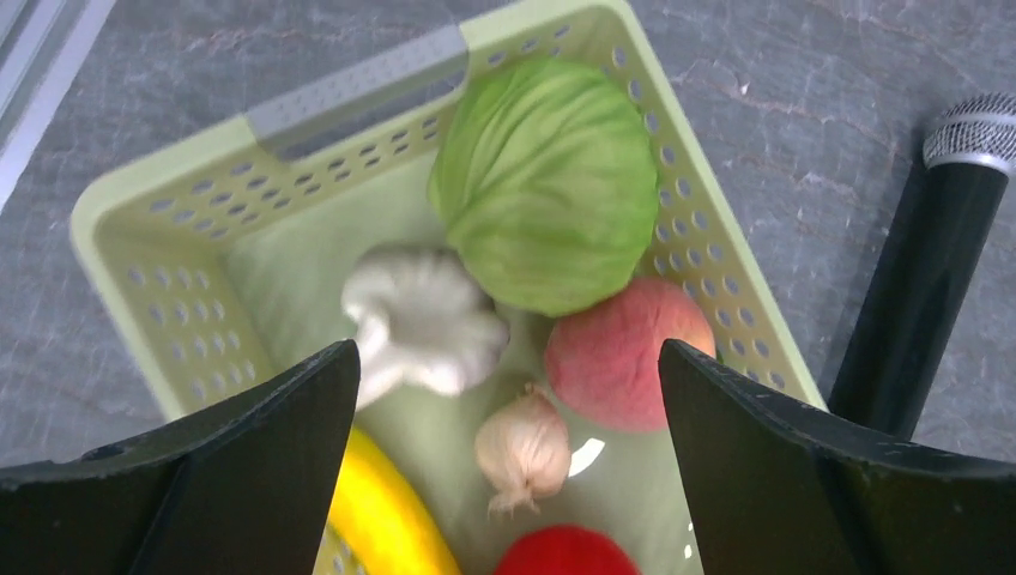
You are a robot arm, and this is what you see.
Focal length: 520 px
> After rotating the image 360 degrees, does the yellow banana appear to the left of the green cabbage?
yes
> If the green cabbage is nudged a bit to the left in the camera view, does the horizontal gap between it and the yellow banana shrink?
yes
